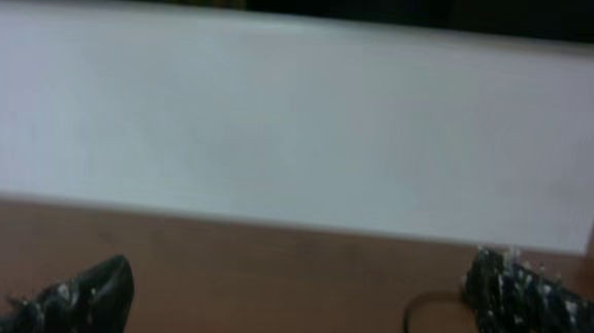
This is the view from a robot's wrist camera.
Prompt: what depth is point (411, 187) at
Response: 0.626 metres

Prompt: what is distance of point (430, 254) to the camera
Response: 0.601 metres

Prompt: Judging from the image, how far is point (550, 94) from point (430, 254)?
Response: 0.344 metres

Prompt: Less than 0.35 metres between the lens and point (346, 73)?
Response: no

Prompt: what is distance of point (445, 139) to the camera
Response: 0.601 metres

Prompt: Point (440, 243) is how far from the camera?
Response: 0.640 metres

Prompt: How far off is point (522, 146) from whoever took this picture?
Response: 0.600 metres

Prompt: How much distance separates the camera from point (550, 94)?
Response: 0.574 metres

